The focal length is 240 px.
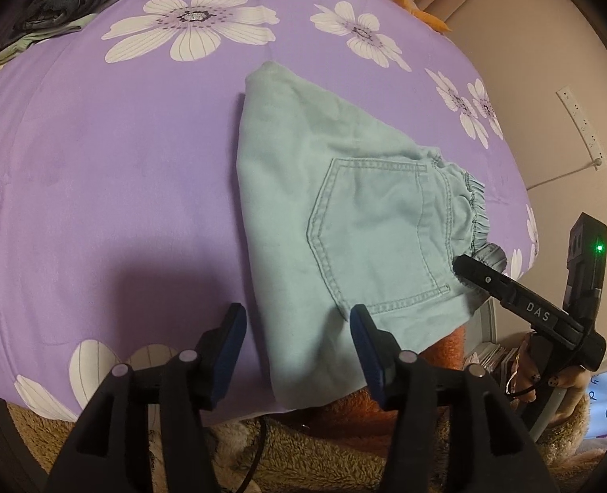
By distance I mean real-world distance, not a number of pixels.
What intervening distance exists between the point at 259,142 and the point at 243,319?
3.74 inches

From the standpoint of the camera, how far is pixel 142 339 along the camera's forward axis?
108 millimetres

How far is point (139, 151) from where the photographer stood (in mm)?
131

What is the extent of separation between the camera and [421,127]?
0.946ft

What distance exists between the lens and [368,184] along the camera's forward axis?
15.3 centimetres

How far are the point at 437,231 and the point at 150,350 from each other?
0.227m

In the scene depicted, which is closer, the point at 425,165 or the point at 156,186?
the point at 156,186

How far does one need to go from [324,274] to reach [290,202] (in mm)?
44

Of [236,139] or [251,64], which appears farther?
[251,64]

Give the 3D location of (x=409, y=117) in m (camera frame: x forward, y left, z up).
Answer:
(0.282, -0.148, 0.179)

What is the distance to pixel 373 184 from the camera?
0.506 ft

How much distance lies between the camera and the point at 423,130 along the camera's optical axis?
28.8 centimetres

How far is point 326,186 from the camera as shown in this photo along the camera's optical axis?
0.140 metres

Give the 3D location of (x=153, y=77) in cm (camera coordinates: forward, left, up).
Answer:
(14.7, 13.3, 15.2)

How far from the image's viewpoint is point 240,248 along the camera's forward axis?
0.479ft

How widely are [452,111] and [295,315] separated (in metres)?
0.524

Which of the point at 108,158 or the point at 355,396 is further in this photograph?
the point at 355,396

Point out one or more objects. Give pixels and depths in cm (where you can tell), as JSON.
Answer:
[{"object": "wall power strip", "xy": [582, 128]}, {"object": "purple flowered bedspread", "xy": [102, 188], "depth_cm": 11.5}]
